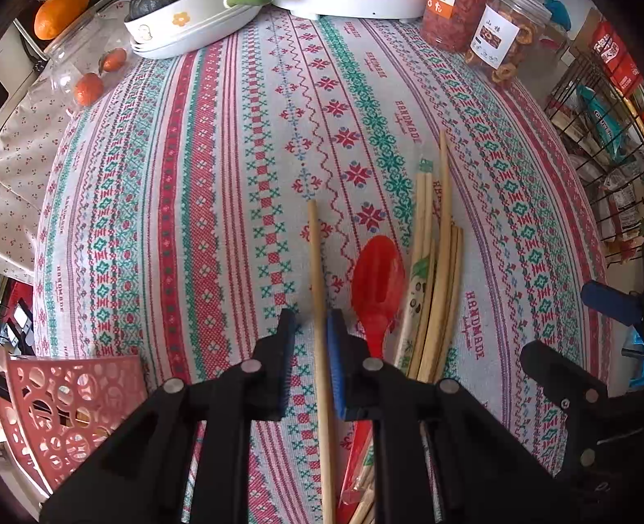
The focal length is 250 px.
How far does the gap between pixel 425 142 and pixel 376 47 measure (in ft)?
0.41

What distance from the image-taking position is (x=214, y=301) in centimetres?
12.9

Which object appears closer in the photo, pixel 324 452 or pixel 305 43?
pixel 324 452

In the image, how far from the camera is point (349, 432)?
11.3cm

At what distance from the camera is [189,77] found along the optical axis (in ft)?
0.54

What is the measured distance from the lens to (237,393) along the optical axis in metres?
0.06

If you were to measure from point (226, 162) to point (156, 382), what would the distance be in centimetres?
14.8

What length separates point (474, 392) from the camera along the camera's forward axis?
11.4cm

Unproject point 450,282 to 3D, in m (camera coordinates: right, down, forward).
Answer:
(0.069, 0.011, 0.124)

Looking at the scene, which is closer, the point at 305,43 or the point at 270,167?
the point at 270,167

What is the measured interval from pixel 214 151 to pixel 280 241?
0.269 ft

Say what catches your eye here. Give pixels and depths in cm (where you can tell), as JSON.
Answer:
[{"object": "back stand white dishes", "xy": [190, 24]}, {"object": "single wooden chopstick", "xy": [318, 282], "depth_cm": 12.9}, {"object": "red plastic spoon", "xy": [376, 279], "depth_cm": 12.3}, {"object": "pink perforated basket", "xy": [71, 406]}]

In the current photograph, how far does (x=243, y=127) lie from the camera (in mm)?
150

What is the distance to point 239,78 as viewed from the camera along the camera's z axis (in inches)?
6.34

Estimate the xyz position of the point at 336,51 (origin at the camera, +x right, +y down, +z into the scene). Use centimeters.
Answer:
(1.6, -18.7, 16.7)

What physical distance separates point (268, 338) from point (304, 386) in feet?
0.15

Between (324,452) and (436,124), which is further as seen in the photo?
(436,124)

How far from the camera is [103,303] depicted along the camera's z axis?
12.8 centimetres
